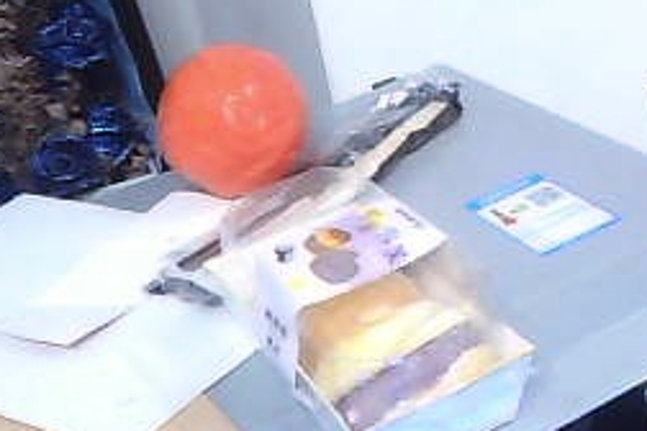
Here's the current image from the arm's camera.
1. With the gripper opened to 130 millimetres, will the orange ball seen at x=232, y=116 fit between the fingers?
Yes
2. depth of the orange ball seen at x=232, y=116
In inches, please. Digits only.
22.5
